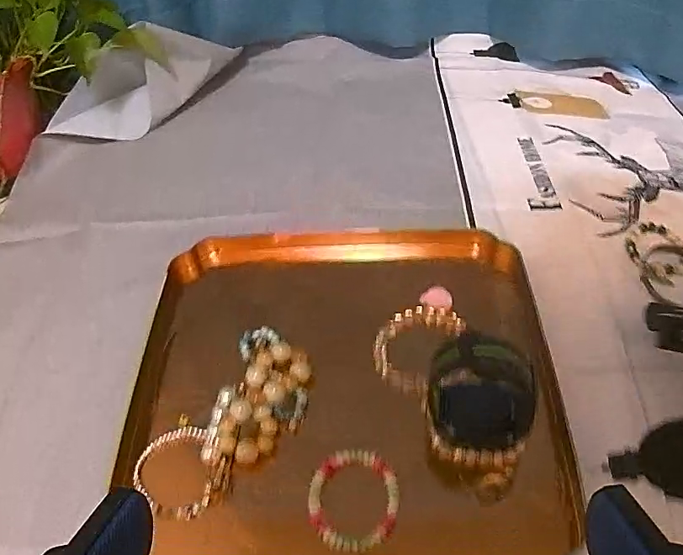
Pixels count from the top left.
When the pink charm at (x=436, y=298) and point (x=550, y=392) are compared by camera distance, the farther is the pink charm at (x=436, y=298).
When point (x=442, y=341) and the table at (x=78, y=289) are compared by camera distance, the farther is the table at (x=78, y=289).
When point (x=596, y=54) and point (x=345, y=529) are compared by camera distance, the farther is point (x=596, y=54).
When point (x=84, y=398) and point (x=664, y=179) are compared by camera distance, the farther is point (x=664, y=179).
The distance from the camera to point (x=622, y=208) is 40.6 centimeters.
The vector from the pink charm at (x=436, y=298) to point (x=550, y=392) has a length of 9.9 centimeters.
